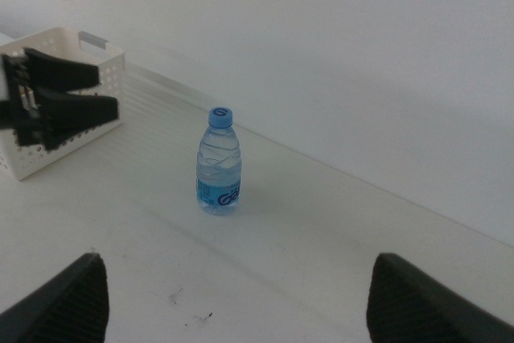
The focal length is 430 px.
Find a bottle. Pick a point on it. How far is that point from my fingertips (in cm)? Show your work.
Where the fingertips would meet: at (235, 289), depth: about 11.9 cm
Bottle: at (219, 153), depth: about 57.5 cm
Forward = object depth - fingertip depth = 57.5 - 11.9 = 45.6 cm
Right of the fingertips: about 0.6 cm
Down from the fingertips: about -5.8 cm
Straight-line distance = sqrt(forward^2 + right^2 + down^2) = sqrt(45.6^2 + 0.6^2 + (-5.8)^2) = 46.0 cm
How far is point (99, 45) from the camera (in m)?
0.764
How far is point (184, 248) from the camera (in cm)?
59.1
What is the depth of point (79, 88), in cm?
45.7
